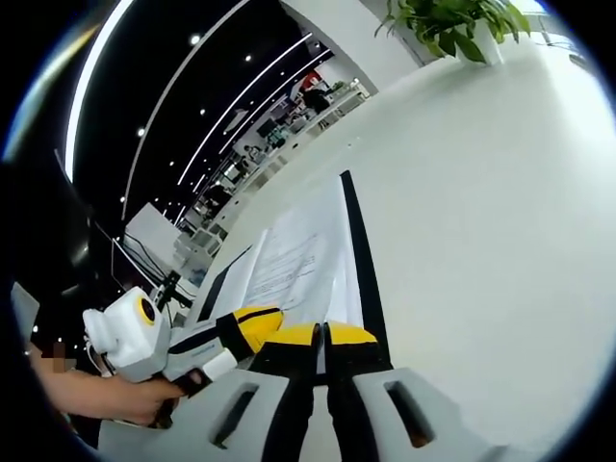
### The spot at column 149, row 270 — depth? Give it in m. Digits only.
0.5

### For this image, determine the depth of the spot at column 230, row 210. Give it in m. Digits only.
2.6

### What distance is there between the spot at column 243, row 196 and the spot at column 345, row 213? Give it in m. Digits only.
2.6

